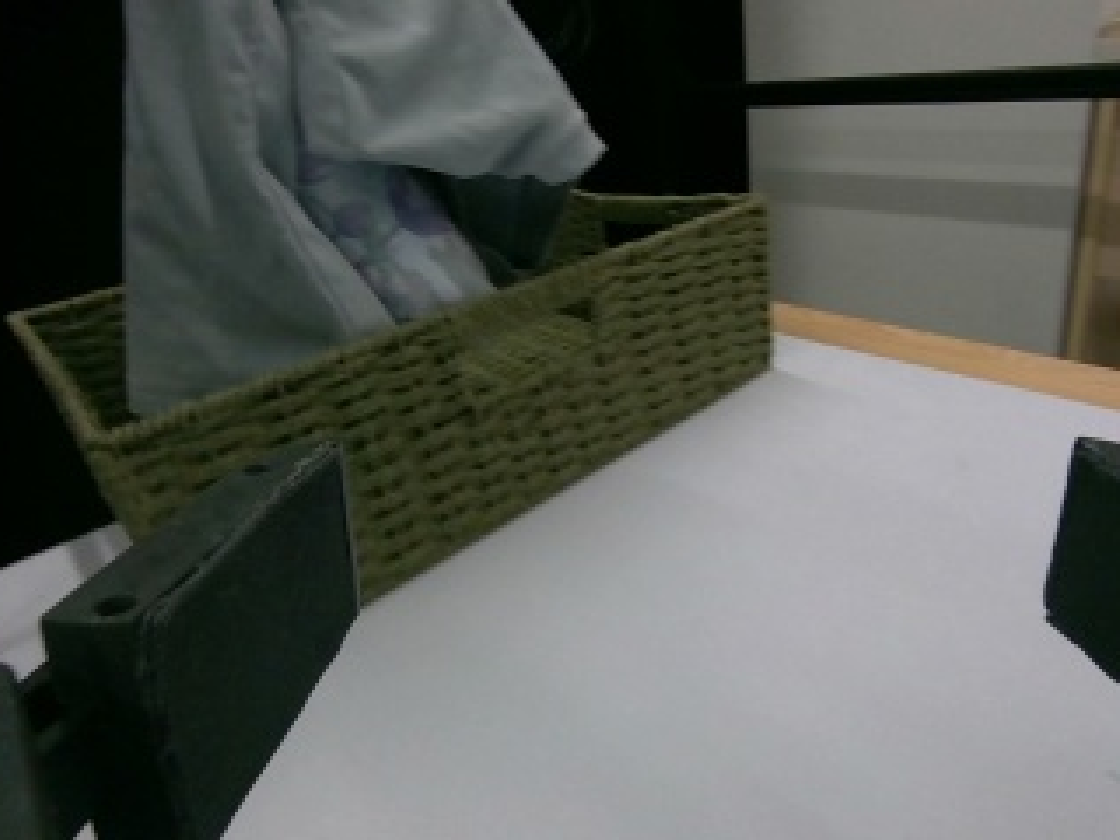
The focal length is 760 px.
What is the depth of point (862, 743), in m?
0.253
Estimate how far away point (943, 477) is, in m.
0.382
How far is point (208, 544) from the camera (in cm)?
6.9
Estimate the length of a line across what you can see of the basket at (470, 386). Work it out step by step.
Physical size ~ 37.9 cm
Opposite edges: (91, 474), (771, 337)
Apparent size = sqrt((771 - 91)**2 + (474 - 337)**2) = 694 px
